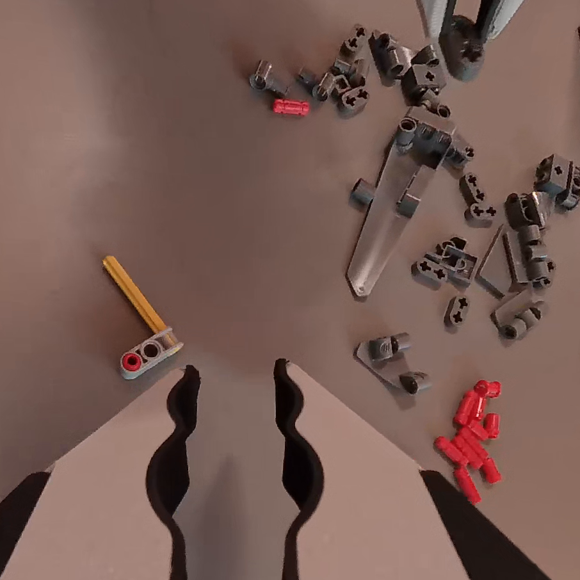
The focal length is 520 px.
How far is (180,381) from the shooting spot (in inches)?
4.64

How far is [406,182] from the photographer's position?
248mm

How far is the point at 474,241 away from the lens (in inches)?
10.00

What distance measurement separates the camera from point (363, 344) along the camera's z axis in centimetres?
20.8

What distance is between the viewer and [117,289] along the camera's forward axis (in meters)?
0.181

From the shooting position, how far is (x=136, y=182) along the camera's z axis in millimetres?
200

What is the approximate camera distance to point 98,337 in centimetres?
17.2

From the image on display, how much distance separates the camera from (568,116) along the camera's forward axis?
308 millimetres

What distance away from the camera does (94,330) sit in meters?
0.172
